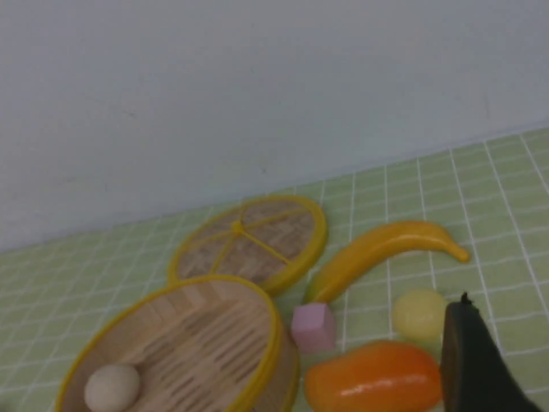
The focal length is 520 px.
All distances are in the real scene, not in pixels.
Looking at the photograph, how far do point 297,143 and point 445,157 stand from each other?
21.7 centimetres

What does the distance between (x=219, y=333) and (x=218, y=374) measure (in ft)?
0.181

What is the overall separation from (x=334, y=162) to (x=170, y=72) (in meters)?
0.266

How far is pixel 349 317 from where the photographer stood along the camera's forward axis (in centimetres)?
53.6

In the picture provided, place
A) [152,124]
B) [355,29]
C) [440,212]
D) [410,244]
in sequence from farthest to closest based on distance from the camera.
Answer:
[152,124]
[355,29]
[440,212]
[410,244]

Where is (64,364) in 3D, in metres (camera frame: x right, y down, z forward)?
(-0.254, 0.193, 0.652)

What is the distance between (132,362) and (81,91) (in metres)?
0.408

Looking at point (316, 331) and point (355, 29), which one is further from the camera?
point (355, 29)

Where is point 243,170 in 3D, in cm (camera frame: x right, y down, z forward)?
(-4.8, -5.5, 82.5)

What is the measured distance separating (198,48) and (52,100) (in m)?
0.238

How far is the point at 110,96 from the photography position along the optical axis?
76.9cm

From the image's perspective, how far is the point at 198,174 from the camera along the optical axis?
841 millimetres

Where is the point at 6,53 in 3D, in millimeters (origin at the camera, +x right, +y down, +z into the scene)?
(-366, -208, 748)

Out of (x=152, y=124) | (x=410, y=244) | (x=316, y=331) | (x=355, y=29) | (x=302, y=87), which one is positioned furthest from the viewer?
(x=152, y=124)

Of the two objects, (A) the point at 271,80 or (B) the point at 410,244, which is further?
(A) the point at 271,80

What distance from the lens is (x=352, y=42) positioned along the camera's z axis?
676 mm

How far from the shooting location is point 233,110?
76.2cm

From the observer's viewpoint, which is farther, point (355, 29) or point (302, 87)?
point (302, 87)

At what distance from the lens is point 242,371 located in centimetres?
48.5

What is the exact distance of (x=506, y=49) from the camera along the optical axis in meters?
0.645

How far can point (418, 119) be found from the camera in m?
0.722

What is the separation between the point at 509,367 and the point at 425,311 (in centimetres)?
8.2

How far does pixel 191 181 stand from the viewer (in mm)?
851
